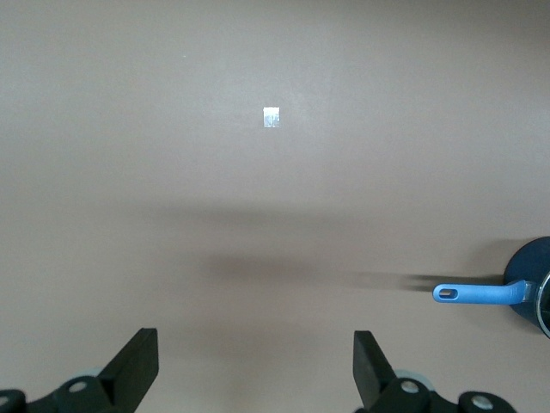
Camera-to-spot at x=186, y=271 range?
56.8 cm
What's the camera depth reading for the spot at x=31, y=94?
50.6 cm
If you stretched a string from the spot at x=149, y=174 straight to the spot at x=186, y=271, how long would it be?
17.3 cm
